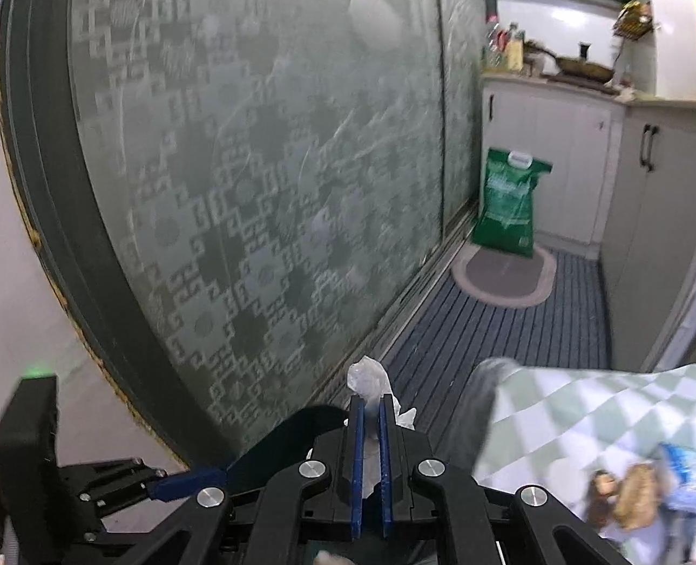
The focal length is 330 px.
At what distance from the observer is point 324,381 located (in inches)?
24.64

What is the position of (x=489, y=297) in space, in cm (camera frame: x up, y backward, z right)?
(-4.3, -101.4, 46.0)

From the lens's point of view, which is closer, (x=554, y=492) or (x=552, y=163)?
(x=554, y=492)

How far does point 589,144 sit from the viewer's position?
953 millimetres

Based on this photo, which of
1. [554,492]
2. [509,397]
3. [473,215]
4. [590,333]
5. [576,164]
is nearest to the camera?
[554,492]

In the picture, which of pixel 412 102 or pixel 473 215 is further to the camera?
pixel 473 215

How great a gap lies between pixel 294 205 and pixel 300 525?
424mm

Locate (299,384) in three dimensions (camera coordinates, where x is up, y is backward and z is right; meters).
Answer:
(-0.175, -0.552, -0.085)

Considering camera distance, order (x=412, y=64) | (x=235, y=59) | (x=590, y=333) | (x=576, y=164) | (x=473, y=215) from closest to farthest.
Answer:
(x=235, y=59) → (x=412, y=64) → (x=590, y=333) → (x=576, y=164) → (x=473, y=215)

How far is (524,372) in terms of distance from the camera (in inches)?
8.20

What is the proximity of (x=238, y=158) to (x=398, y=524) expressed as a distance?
0.373 m

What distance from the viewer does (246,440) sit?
45.3 centimetres

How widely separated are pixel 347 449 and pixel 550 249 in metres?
1.473

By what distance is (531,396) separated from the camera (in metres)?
0.192

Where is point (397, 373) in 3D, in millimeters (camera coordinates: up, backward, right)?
(-227, -799, 122)

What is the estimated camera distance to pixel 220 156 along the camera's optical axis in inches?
12.76

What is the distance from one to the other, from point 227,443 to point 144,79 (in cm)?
46.1

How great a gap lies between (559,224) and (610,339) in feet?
2.066

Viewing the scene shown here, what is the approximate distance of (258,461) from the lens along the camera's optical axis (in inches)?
14.28

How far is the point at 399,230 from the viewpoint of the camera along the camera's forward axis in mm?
768

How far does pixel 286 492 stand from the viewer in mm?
67

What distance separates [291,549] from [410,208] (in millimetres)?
796

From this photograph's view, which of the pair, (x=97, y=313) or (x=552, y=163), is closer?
(x=97, y=313)
